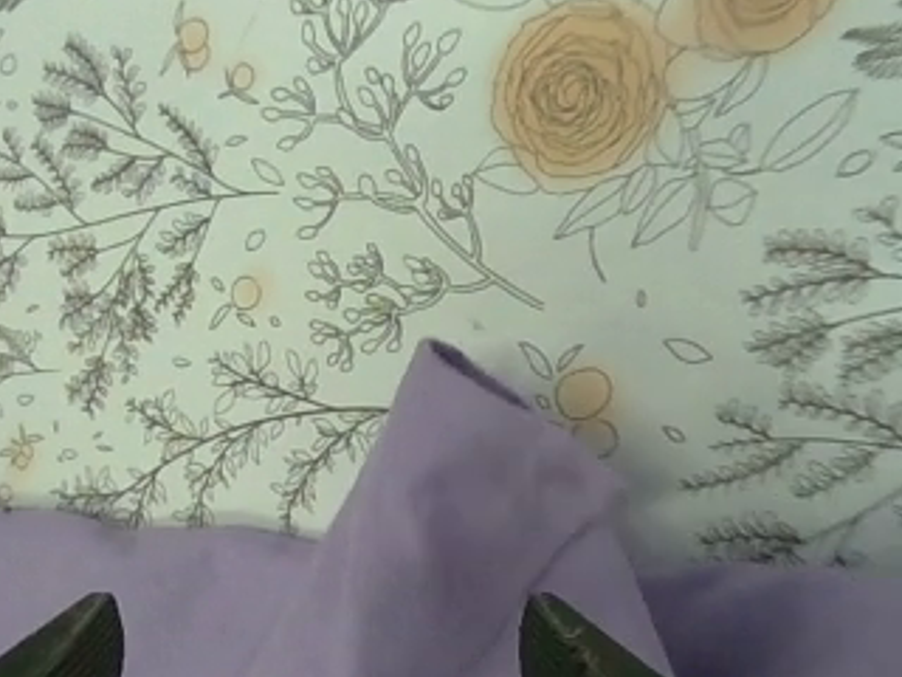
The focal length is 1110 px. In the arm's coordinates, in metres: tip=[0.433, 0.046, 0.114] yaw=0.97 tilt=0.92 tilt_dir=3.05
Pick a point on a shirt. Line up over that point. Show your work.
Shirt: pixel (455, 497)
Where the gripper would land: (548, 539)
Offset right in the picture ≈ -0.015 m
Offset up in the picture ≈ 0.008 m
Picture right, in the arm's axes = (cos(yaw), sin(yaw)) = (cos(0.97), sin(0.97)) = (0.565, 0.825)
Picture up, in the arm's axes = (-sin(yaw), cos(yaw)) = (-0.825, 0.565)
Move = offset right × picture right + offset up × picture up = -0.015 × (0.565, 0.825) + 0.008 × (-0.825, 0.565) = (-0.015, -0.008) m
New position = tip + move = (0.433, 0.046) + (-0.015, -0.008) = (0.418, 0.038) m
Distance to move = √((-0.015)² + (-0.008)²) = 0.017 m
Lined up before moving (within 0.02 m)? 0.017 < 0.02, so yes
